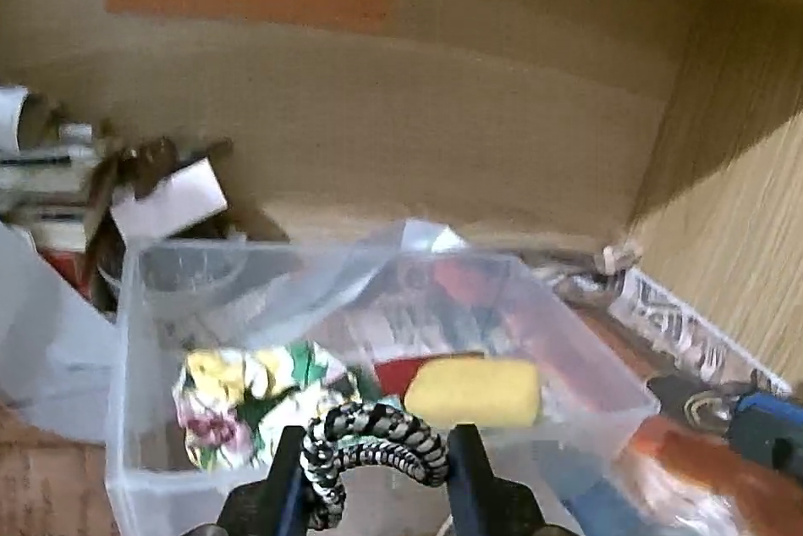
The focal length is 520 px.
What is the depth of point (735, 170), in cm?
38.8
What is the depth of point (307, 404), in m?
0.23
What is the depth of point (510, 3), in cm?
36.0
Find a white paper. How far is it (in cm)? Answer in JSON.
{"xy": [187, 196], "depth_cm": 30.6}
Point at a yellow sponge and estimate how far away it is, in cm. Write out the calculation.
Pixel: (450, 391)
Endpoints: (405, 394), (540, 390)
Apparent size = √((540 - 405)² + (394 - 390)²) = 135 px
Actual size ≈ 6.6 cm
Distance from the camera = focal length · actual size / apparent size = 520 · 6.6 / 135 = 25.4 cm
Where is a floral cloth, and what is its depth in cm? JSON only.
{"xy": [234, 399], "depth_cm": 22.3}
